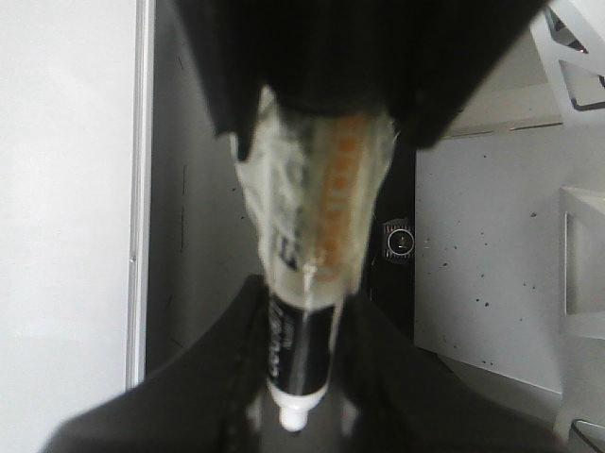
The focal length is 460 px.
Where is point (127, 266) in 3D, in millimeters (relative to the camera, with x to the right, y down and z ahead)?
(-142, 48, 378)

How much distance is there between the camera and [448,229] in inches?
27.72

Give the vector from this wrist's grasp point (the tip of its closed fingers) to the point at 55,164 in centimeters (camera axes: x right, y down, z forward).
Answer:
(-17.1, -6.2, 20.8)

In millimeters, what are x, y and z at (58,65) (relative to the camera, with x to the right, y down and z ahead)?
(-170, -98, 326)

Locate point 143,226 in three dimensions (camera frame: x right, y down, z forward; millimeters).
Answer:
(-132, 16, 386)

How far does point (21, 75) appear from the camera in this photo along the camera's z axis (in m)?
0.304

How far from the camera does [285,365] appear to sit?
9.7 cm

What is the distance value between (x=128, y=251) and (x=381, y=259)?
58.6 cm

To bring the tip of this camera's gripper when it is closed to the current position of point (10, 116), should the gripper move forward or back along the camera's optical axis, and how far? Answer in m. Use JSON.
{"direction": "forward", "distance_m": 0.182}

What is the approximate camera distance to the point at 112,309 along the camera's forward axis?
0.365m

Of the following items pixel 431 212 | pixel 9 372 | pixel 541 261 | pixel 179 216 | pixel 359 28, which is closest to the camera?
pixel 359 28

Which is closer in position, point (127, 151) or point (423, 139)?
point (423, 139)

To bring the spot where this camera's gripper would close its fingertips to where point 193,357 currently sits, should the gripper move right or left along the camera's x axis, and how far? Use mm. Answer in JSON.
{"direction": "left", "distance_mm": 17}

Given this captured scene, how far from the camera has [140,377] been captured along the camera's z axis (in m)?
0.385

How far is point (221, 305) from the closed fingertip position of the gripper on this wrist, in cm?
91.2

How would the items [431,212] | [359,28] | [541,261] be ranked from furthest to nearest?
[431,212] > [541,261] > [359,28]

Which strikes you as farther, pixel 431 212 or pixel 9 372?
pixel 431 212

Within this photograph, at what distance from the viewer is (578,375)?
44.8 centimetres

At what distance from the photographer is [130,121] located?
0.380 m

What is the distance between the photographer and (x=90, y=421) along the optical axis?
0.055 m

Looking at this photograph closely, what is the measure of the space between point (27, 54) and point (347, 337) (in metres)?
0.315

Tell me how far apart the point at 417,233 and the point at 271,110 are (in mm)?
772

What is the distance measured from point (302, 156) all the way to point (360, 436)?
44mm

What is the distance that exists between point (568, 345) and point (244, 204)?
0.678m

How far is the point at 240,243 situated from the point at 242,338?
92.9cm

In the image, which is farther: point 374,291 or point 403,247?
point 374,291

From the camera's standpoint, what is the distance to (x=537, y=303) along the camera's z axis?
518 millimetres
